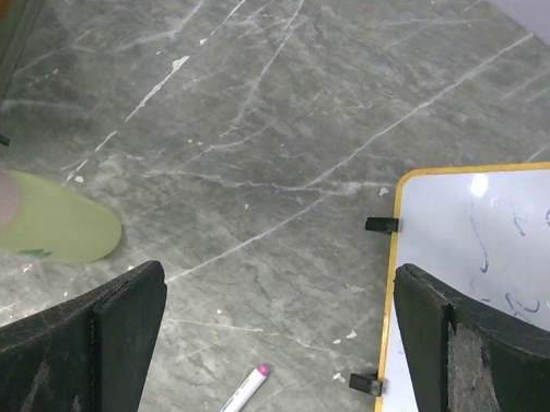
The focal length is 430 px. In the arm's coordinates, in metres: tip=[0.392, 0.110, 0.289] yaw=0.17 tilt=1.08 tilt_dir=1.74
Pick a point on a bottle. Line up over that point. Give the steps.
Bottle: pixel (14, 211)
Going straight down, the gripper lands at: (295, 292)
Gap right in the picture ≈ -0.187 m
Gap up in the picture ≈ 0.048 m
Picture right, in the arm's axes = (cos(yaw), sin(yaw)) = (cos(0.17), sin(0.17)) = (0.986, 0.169)
Picture up, in the arm's axes = (-sin(yaw), cos(yaw)) = (-0.169, 0.986)
Move = gap right · picture right + gap up · picture up = -0.187 · (0.986, 0.169) + 0.048 · (-0.169, 0.986) = (-0.192, 0.016) m
New position = tip + move = (0.392, 0.110) + (-0.192, 0.016) = (0.200, 0.126) m
Length of the move = √((-0.192)² + 0.016²) = 0.193 m
Lined up before moving (within 0.02 m)? 0.193 ≥ 0.02, so no
